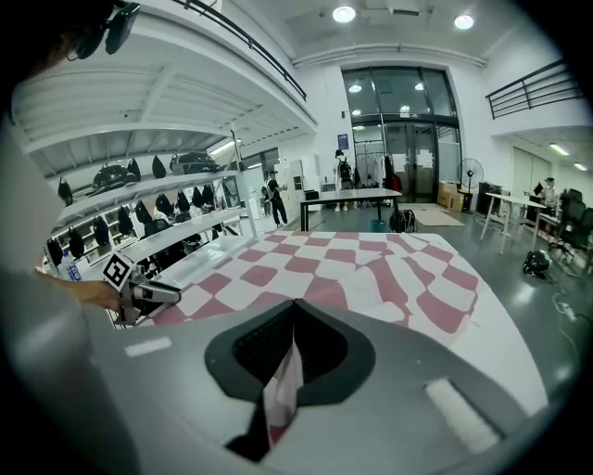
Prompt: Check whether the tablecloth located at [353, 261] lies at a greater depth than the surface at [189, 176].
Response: no

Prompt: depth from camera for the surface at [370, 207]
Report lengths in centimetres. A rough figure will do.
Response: around 363 centimetres

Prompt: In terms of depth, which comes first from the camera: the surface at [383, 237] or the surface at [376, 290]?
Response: the surface at [376, 290]

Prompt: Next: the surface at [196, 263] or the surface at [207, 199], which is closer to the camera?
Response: the surface at [196, 263]

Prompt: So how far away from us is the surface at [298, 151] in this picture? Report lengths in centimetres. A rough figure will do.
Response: around 415 centimetres

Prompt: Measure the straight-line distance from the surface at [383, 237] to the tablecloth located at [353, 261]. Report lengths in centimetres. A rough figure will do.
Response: around 19 centimetres

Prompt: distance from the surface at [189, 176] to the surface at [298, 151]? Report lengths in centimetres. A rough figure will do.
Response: around 401 centimetres

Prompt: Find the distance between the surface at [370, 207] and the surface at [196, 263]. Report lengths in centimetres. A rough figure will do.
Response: around 404 centimetres

